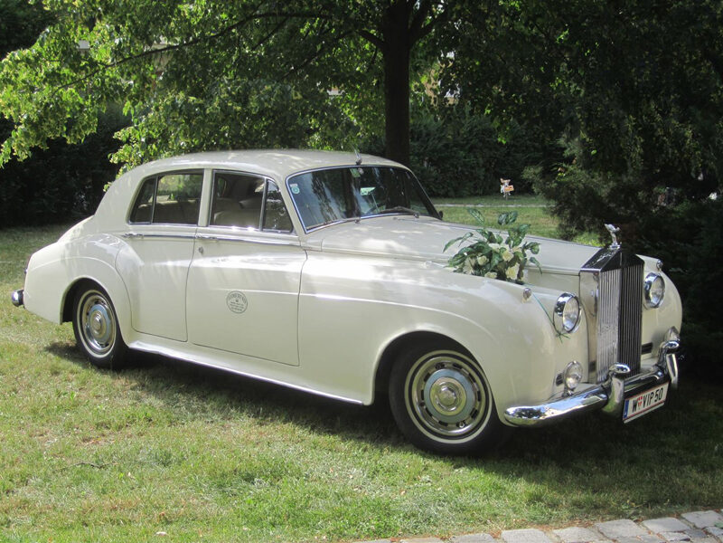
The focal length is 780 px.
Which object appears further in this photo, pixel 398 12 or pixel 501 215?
pixel 398 12

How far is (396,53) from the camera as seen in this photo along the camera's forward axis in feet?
28.3

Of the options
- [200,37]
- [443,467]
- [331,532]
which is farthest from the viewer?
[200,37]

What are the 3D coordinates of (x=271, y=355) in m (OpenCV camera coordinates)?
(-0.62, 0.58, 5.38)

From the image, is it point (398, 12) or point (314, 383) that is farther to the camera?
point (398, 12)

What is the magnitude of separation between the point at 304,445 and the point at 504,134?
200 inches

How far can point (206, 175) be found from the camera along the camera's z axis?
604cm

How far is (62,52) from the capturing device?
8578 mm

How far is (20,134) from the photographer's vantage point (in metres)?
8.60

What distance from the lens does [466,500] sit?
4.15 meters

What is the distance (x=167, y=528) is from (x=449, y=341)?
1865 mm

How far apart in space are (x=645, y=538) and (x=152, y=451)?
2.89m

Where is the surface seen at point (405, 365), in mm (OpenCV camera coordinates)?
(270, 576, 4793)

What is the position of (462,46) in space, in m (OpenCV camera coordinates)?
(0.98, -2.18, 7.57)

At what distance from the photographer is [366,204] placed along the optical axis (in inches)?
234

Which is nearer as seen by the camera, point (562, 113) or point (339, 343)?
point (339, 343)

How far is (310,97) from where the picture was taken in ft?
26.3

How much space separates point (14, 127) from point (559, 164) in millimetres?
11022

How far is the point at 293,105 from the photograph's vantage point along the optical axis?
7801 millimetres

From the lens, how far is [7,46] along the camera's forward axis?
16422mm

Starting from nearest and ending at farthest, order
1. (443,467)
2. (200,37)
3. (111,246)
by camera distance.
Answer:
(443,467) → (111,246) → (200,37)

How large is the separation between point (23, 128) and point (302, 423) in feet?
17.4

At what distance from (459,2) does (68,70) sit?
438cm
